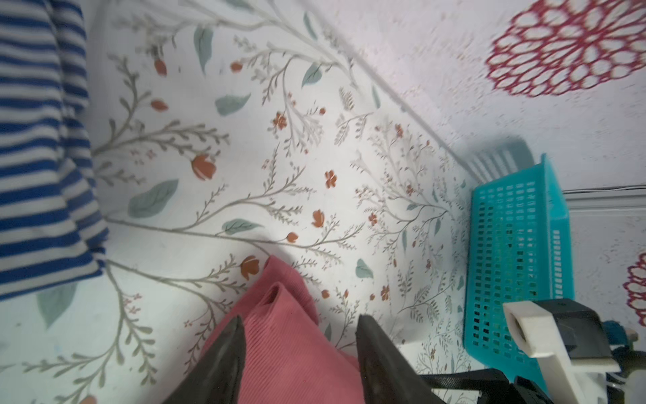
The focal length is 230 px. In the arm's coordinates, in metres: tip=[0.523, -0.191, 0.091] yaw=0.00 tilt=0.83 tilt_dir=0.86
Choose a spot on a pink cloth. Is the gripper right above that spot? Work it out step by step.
Pink cloth: pixel (286, 349)
Spot straight below the gripper: (256, 302)
Offset right in the image: about 0.014 m
Offset up in the image: about -0.024 m
Image right, in the arm's axes = (cos(yaw), sin(yaw)) = (cos(0.00), sin(0.00)) = (1.000, 0.000)
Image up, in the arm's axes = (-sin(yaw), cos(yaw)) = (0.000, 1.000)
Move = offset right * image right + offset up * image up = 0.014 * (1.000, 0.000) + (-0.024) * (0.000, 1.000) = (0.014, -0.024) m
Target = tip + move = (0.523, -0.191) + (0.014, -0.024) = (0.537, -0.215) m
Distance to move = sqrt(0.014^2 + (-0.024)^2) = 0.028 m
Lined up (within 0.02 m)? 0.028 >= 0.02, so no
